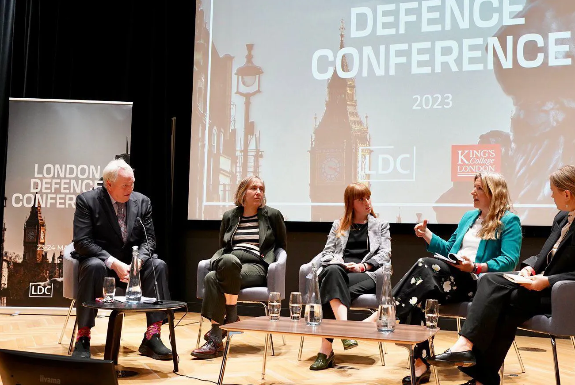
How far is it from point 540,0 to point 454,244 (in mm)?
2401

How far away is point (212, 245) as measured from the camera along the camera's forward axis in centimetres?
594

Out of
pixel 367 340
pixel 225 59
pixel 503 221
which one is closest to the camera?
pixel 367 340

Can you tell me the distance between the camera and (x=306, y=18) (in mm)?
5503

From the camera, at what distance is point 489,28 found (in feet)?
15.8

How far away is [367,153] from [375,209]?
1.64ft

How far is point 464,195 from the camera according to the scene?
486 cm

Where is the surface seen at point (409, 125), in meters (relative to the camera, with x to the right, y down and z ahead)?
(1.05, -0.58, 5.07)

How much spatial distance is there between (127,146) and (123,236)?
2003 mm

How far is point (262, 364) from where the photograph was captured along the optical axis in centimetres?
341

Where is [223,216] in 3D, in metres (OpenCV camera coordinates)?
(-0.46, 0.17, 4.30)

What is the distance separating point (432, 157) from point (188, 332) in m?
2.48

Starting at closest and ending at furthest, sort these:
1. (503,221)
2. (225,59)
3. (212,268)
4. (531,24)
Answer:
(503,221) < (212,268) < (531,24) < (225,59)

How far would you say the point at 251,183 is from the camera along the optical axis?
4.23 metres

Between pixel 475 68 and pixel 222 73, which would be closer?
pixel 475 68

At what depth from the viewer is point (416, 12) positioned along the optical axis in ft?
16.7

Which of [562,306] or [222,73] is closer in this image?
[562,306]

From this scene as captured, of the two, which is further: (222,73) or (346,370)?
(222,73)

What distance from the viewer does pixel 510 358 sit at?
12.7ft

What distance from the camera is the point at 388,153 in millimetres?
5116

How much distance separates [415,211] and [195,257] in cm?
232

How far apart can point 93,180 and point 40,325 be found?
1.40m

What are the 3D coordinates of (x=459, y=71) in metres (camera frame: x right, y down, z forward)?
(1.46, -1.02, 4.92)
